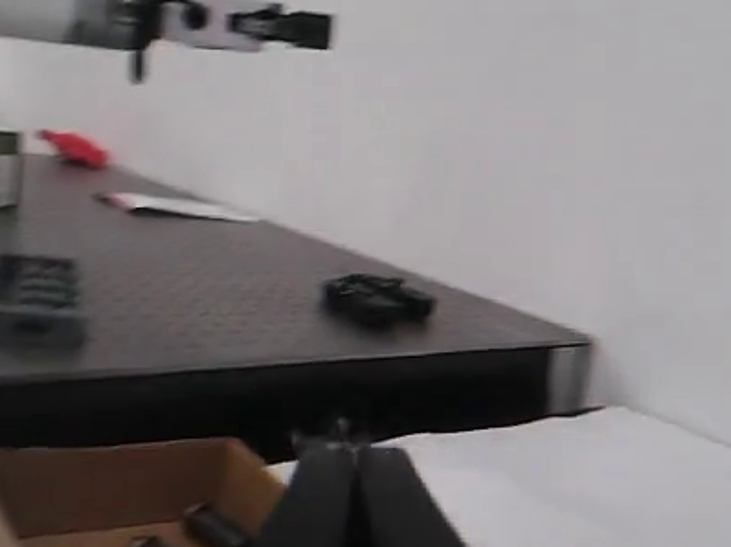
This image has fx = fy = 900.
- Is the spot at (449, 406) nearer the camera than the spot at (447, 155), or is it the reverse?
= spot at (449, 406)
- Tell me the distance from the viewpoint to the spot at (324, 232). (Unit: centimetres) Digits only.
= 129.7
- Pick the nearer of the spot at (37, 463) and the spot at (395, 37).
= spot at (37, 463)
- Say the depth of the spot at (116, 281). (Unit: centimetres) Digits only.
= 82.9
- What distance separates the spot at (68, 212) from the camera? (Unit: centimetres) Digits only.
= 114.4
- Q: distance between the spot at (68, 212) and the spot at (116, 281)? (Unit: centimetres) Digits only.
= 35.9
